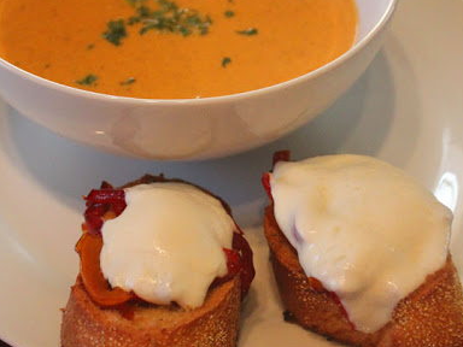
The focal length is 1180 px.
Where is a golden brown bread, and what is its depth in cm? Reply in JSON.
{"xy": [152, 339], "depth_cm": 36.5}
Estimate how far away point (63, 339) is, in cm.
38.0
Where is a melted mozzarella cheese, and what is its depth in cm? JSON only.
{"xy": [362, 229], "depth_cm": 37.8}
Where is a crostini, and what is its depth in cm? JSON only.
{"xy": [156, 293], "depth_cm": 36.7}
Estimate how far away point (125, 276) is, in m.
0.37
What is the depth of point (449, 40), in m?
0.51
